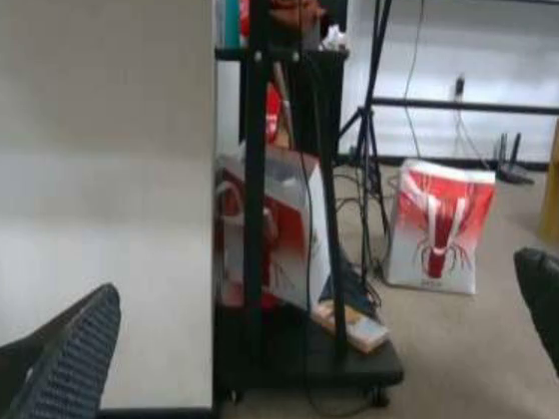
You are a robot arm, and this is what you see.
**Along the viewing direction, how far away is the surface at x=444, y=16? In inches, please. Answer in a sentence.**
The range from the camera to the surface at x=444, y=16 is 115.9 in.

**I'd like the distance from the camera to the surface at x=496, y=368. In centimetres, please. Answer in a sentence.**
The surface at x=496, y=368 is at a depth of 123.7 cm.

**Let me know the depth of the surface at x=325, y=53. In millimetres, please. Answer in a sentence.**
The surface at x=325, y=53 appears at a camera distance of 980 mm.

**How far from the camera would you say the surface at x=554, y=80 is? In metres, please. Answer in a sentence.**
Looking through the camera, the surface at x=554, y=80 is about 3.117 m away.

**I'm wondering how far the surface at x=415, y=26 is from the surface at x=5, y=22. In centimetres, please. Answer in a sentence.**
From the surface at x=5, y=22 to the surface at x=415, y=26 it is 258.6 cm.

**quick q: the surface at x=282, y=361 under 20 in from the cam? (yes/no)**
no

